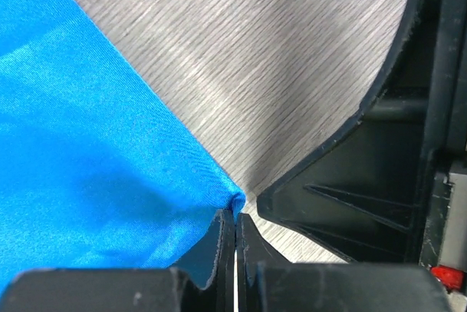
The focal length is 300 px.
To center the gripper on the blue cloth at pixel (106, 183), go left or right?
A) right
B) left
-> B
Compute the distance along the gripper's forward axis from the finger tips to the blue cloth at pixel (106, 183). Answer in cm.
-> 0.9 cm.
